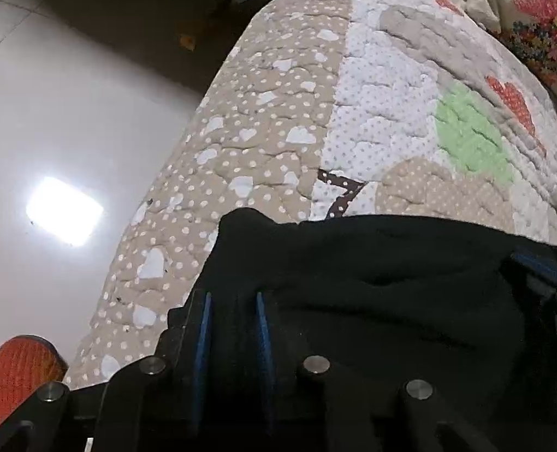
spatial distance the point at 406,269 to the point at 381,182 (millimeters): 48
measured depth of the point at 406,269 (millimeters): 144
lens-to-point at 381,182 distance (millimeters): 167
